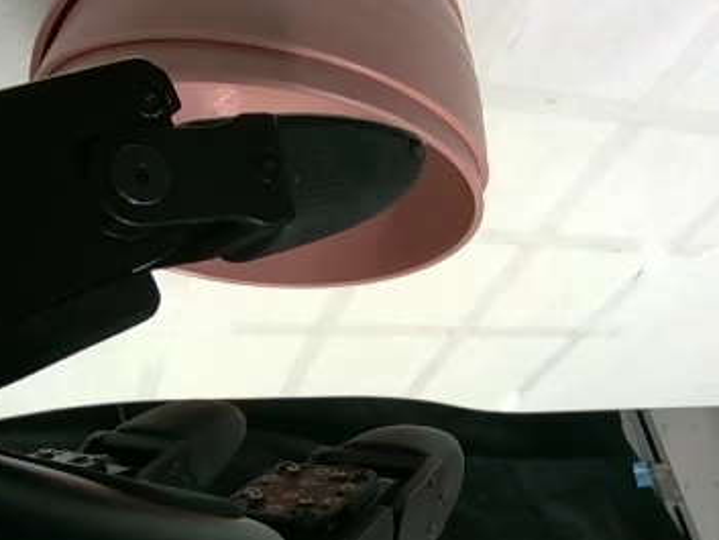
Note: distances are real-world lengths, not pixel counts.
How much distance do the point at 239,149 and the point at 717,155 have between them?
1.139ft

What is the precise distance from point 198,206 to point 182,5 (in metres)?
0.080

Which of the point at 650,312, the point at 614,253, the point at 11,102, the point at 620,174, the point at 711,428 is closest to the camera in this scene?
the point at 11,102

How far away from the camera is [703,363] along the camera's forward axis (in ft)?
1.954

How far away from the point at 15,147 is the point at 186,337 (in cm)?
36.5

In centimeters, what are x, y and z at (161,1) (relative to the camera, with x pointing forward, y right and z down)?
(16.5, -4.0, -5.4)

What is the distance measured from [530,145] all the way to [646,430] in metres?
0.799

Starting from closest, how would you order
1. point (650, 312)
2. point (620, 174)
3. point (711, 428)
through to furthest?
point (620, 174) < point (650, 312) < point (711, 428)

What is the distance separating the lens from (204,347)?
453 mm

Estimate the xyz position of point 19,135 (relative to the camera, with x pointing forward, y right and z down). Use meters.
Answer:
(0.084, -0.036, -0.014)

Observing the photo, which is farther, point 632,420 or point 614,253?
point 632,420

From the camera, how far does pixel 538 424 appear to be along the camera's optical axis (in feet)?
3.281

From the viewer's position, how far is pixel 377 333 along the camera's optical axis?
47.7 cm

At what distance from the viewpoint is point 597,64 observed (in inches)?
13.02

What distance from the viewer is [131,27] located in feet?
0.532

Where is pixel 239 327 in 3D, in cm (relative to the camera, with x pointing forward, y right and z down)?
(44.3, -6.7, 3.2)

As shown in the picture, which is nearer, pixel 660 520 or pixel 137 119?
pixel 137 119

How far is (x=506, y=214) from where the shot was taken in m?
0.404

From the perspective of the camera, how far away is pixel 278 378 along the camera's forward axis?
502mm

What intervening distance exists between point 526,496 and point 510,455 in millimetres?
52

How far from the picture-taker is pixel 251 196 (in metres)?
0.105

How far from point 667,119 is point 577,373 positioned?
0.251 metres
